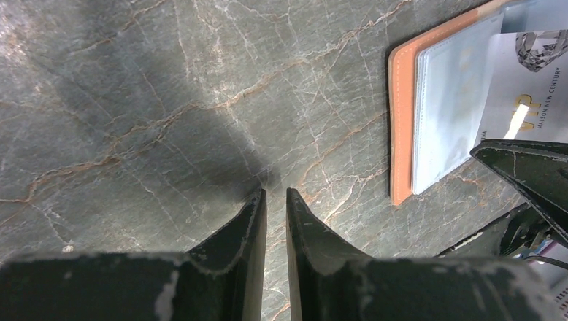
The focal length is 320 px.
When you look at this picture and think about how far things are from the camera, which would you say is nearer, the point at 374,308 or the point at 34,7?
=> Going with the point at 374,308.
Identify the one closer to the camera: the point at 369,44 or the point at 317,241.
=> the point at 317,241
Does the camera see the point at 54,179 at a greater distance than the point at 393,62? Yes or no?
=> no
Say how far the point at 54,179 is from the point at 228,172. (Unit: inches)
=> About 2.5in, straight-line.
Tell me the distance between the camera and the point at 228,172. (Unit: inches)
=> About 5.4in from the camera.
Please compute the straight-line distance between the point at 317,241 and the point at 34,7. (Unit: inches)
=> Approximately 3.8in.
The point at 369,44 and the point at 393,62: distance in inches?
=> Straight line: 0.7in.
